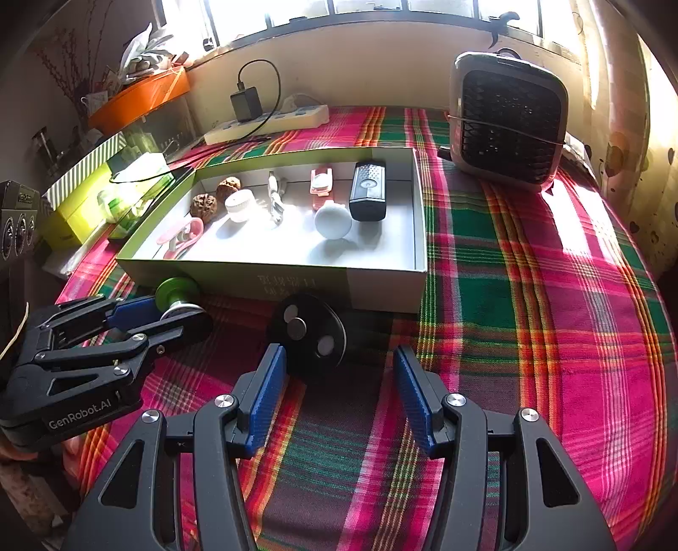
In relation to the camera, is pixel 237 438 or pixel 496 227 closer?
pixel 237 438

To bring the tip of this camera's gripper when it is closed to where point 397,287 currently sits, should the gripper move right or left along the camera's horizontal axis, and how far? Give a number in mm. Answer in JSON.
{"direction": "right", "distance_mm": 29}

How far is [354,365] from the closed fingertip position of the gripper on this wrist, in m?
0.01

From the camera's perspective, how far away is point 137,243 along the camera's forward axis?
19.0 centimetres

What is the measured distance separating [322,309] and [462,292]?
0.286 ft

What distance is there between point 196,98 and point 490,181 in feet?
2.23

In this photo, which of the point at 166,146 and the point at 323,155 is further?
the point at 166,146

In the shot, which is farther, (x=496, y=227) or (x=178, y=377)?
(x=496, y=227)

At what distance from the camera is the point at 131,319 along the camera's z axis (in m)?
0.13

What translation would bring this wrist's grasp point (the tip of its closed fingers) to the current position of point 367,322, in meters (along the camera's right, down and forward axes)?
(0.016, -0.015, 0.016)

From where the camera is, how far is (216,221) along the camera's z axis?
0.761ft

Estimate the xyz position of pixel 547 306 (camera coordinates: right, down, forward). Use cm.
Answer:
(13.8, 1.4, 13.0)

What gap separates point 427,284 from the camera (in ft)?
0.51

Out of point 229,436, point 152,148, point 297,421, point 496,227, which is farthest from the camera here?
point 152,148

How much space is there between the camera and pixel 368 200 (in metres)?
0.18

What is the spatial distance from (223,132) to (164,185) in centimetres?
16.5

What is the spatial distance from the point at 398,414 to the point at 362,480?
0.121 feet

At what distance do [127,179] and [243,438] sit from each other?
450 millimetres

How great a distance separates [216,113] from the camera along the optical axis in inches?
19.86

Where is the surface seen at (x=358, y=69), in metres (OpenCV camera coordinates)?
(0.042, -0.426, 0.387)

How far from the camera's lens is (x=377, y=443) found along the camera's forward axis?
10.4cm

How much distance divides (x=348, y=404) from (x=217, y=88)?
693mm

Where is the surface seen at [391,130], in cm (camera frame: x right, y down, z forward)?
(8.2, -23.0, 33.6)

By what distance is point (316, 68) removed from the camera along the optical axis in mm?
398

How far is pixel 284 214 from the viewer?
0.721ft

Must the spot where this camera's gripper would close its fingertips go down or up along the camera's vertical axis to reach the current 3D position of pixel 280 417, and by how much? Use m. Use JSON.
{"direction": "down", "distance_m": 0.031}

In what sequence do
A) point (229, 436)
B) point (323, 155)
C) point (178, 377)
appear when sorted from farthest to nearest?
point (323, 155) → point (178, 377) → point (229, 436)
